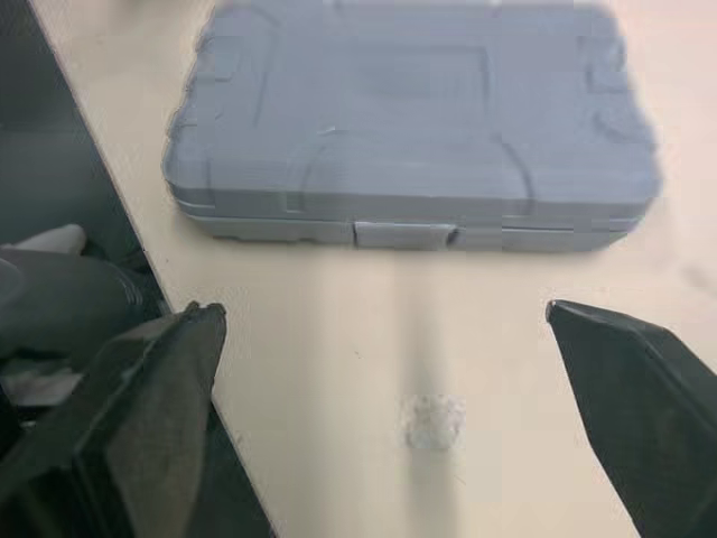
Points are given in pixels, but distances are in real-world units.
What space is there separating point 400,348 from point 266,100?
0.407ft

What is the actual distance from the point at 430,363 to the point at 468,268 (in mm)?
48

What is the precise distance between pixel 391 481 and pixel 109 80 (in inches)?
10.94

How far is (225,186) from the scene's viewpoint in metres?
0.179

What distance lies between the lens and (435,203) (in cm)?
17.5

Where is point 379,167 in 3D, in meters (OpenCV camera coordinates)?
(0.008, -0.041, 0.174)

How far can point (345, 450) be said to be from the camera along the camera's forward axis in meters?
0.178

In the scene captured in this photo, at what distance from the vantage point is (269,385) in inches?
7.45

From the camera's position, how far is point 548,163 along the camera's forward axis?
0.174 meters

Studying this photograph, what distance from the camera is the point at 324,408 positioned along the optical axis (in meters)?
0.185

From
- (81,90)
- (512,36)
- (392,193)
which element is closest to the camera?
(392,193)

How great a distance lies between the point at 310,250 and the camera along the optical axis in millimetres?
213

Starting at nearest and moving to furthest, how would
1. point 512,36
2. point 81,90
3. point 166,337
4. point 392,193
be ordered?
point 166,337 < point 392,193 < point 512,36 < point 81,90

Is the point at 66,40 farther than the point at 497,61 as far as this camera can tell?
Yes

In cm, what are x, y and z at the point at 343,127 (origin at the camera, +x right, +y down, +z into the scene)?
(-0.7, -6.0, 18.3)

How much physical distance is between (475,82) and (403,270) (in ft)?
0.290

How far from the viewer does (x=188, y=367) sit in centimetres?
7.7

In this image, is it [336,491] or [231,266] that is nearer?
[336,491]

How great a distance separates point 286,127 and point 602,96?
137 mm

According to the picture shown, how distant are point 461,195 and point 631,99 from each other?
92 mm

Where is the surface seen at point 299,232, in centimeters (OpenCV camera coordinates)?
(-2.7, -1.8, 20.0)

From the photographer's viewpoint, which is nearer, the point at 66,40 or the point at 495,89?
the point at 495,89

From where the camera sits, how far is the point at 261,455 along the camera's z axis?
0.179m
